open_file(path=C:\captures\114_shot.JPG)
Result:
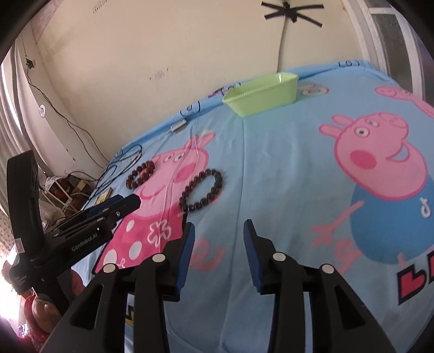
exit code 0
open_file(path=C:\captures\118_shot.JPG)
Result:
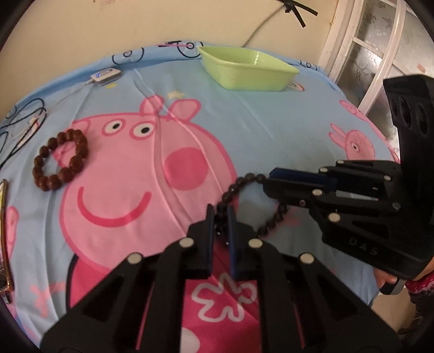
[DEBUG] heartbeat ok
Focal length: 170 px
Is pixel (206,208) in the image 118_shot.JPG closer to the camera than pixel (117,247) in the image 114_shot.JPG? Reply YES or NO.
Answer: YES
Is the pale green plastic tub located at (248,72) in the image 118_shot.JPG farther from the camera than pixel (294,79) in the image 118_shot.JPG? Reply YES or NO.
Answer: NO
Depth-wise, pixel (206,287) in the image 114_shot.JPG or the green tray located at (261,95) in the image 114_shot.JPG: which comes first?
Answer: pixel (206,287) in the image 114_shot.JPG
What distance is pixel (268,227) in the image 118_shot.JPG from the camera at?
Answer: approximately 4.9 inches
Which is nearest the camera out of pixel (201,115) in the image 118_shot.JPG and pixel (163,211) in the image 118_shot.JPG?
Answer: pixel (163,211) in the image 118_shot.JPG
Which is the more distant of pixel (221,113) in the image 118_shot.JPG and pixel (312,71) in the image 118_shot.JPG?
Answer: pixel (312,71) in the image 118_shot.JPG
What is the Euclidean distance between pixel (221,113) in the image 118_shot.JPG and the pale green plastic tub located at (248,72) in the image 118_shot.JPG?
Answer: approximately 3.7 inches
